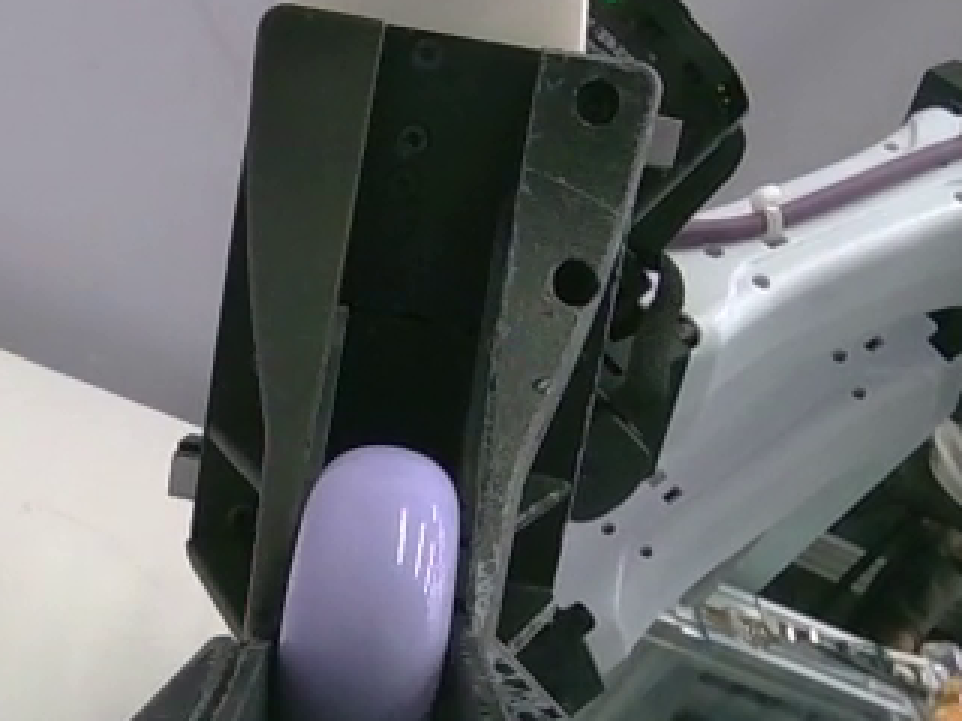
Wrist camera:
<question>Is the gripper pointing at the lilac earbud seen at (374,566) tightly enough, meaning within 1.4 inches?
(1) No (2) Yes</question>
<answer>2</answer>
